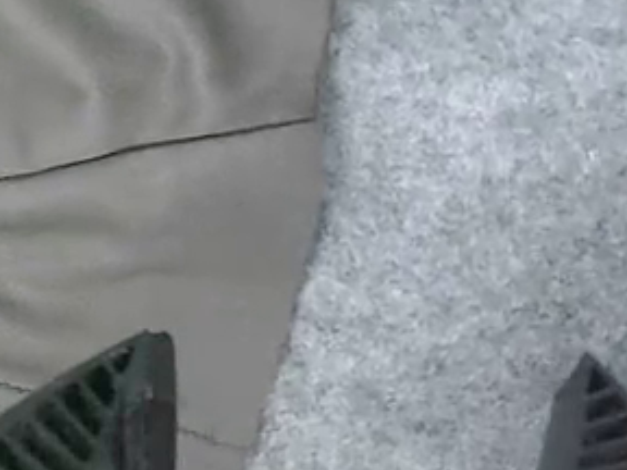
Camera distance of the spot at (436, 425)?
9.7 inches
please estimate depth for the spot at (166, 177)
8.6 inches
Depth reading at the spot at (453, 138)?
8.8 inches
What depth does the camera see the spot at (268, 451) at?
9.6 inches
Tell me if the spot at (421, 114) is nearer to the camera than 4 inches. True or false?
False
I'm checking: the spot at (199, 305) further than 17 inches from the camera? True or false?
False
